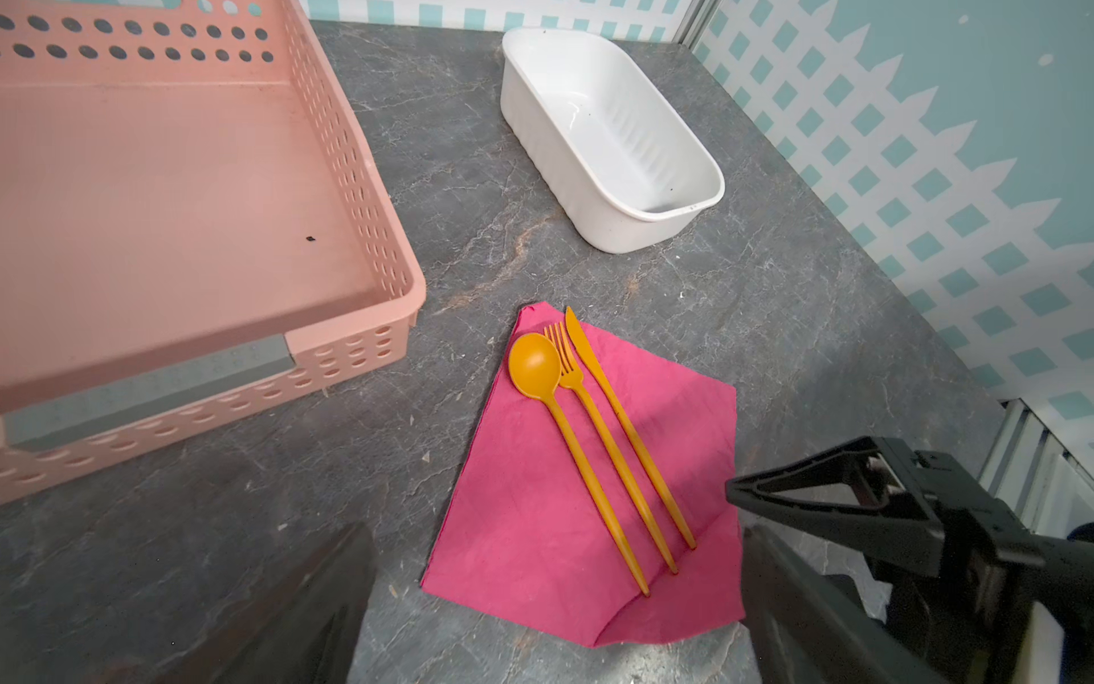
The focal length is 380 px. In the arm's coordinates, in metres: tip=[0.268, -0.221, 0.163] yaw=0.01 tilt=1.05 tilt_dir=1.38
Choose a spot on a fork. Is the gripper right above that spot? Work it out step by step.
Fork: at (591, 410)
Where the gripper would land: (464, 568)
Gap right in the picture ≈ 0.081 m
Gap up in the picture ≈ 0.094 m
Picture right, in the arm's axes = (cos(yaw), sin(yaw)) = (cos(0.01), sin(0.01)) = (1.000, 0.010)
Picture up, in the arm's axes = (-sin(yaw), cos(yaw)) = (-0.010, 1.000)
Move = gap right × picture right + gap up × picture up = 0.081 × (1.000, 0.010) + 0.094 × (-0.010, 1.000) = (0.080, 0.095) m
Goal = tip + move = (0.268, -0.221) + (0.080, 0.095) = (0.348, -0.126) m
Distance to move = √(0.080² + 0.095²) = 0.124 m
Lined up (within 0.02 m)? 0.124 ≥ 0.02, so no
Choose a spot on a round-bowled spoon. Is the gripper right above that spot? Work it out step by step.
Round-bowled spoon: at (534, 364)
Where the gripper would land: (464, 568)
Gap right in the picture ≈ 0.034 m
Gap up in the picture ≈ 0.118 m
Picture right, in the arm's axes = (cos(yaw), sin(yaw)) = (cos(0.01), sin(0.01)) = (1.000, 0.010)
Picture up, in the arm's axes = (-sin(yaw), cos(yaw)) = (-0.010, 1.000)
Move = gap right × picture right + gap up × picture up = 0.034 × (1.000, 0.010) + 0.118 × (-0.010, 1.000) = (0.033, 0.118) m
Goal = tip + move = (0.268, -0.221) + (0.033, 0.118) = (0.301, -0.103) m
Distance to move = √(0.033² + 0.118²) = 0.123 m
Lined up (within 0.02 m)? 0.123 ≥ 0.02, so no
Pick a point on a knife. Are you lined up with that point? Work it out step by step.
Knife: at (628, 426)
Where the gripper would land: (464, 568)
Gap right in the picture ≈ 0.112 m
Gap up in the picture ≈ 0.087 m
Picture right, in the arm's axes = (cos(yaw), sin(yaw)) = (cos(0.01), sin(0.01)) = (1.000, 0.010)
Picture up, in the arm's axes = (-sin(yaw), cos(yaw)) = (-0.010, 1.000)
Move = gap right × picture right + gap up × picture up = 0.112 × (1.000, 0.010) + 0.087 × (-0.010, 1.000) = (0.111, 0.088) m
Goal = tip + move = (0.268, -0.221) + (0.111, 0.088) = (0.379, -0.133) m
Distance to move = √(0.111² + 0.088²) = 0.142 m
Lined up (within 0.02 m)? 0.142 ≥ 0.02, so no
